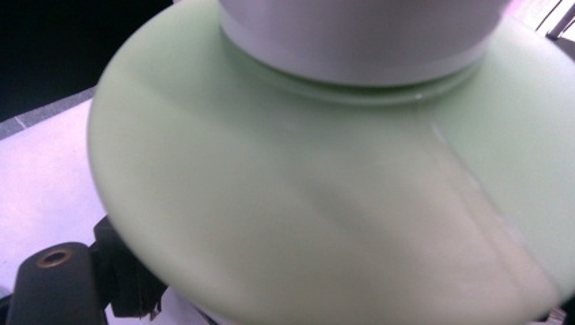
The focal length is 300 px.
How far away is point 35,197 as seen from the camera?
0.295 m

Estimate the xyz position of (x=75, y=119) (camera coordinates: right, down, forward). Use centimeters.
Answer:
(-26.3, -5.3, 36.4)

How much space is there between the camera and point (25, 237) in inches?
10.61

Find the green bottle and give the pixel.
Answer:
(305, 203)

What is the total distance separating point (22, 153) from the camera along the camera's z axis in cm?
32.7

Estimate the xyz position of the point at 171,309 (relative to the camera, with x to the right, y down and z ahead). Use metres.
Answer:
(-0.095, 0.121, 0.241)

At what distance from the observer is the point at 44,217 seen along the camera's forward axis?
28.3cm

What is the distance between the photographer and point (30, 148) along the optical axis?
33.2 centimetres

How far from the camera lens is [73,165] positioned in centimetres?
32.2

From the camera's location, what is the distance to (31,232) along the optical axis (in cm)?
27.3

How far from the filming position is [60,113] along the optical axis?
1.210 ft
